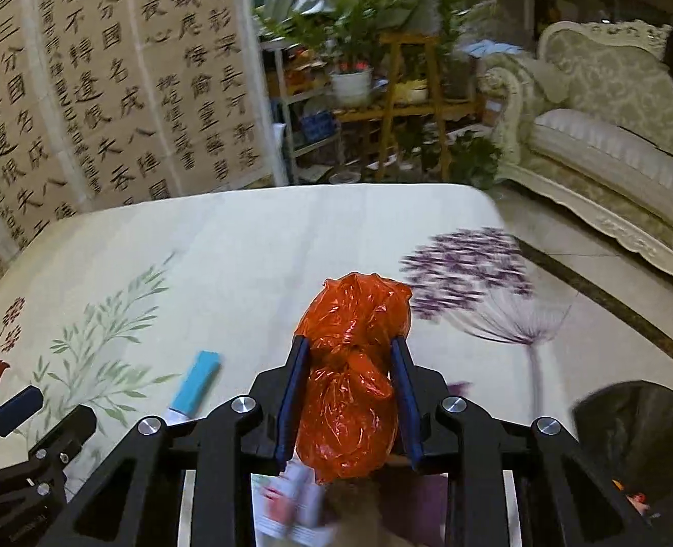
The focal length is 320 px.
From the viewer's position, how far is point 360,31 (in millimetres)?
879

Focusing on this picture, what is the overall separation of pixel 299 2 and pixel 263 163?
0.65 meters

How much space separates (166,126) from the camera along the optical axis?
0.74 m

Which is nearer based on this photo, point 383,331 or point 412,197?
point 383,331

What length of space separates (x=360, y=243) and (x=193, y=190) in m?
0.83

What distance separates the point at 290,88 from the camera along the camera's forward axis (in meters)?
1.12

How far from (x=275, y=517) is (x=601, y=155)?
1.45m

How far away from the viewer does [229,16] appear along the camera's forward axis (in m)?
0.65

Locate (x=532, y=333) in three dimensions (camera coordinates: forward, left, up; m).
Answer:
(0.182, -0.132, -0.042)

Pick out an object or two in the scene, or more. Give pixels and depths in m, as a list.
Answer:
- orange plastic bag (351, 378): 0.102 m
- bench (247, 254): 0.280 m

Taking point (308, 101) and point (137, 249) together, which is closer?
point (137, 249)

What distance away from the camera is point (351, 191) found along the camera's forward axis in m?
0.34

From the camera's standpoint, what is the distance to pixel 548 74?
3.611ft

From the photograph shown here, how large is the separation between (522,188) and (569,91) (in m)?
0.72

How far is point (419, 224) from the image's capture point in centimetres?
28.2

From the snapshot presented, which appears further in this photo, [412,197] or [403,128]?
[403,128]

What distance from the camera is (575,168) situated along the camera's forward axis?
1.01 m

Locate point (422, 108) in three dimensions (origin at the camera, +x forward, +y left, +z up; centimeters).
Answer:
(100.5, -30.7, 59.7)
